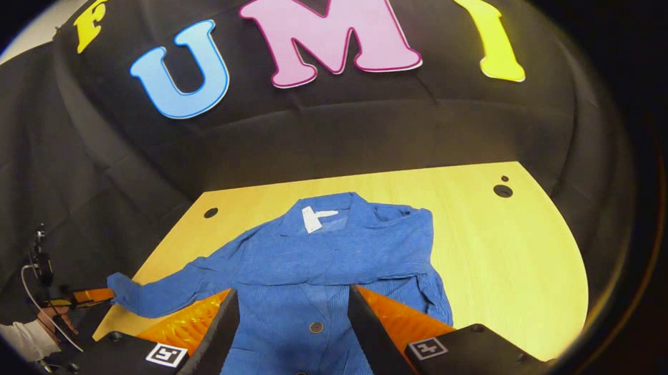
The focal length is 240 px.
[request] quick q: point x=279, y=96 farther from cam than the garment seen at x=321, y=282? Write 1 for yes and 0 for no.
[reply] 1
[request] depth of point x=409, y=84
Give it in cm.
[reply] 48.8
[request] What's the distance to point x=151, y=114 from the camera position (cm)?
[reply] 55.3
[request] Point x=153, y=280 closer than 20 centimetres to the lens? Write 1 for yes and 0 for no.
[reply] 0
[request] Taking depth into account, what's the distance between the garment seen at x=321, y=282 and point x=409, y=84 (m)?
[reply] 0.529
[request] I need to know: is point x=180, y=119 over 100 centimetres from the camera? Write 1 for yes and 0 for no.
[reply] 0
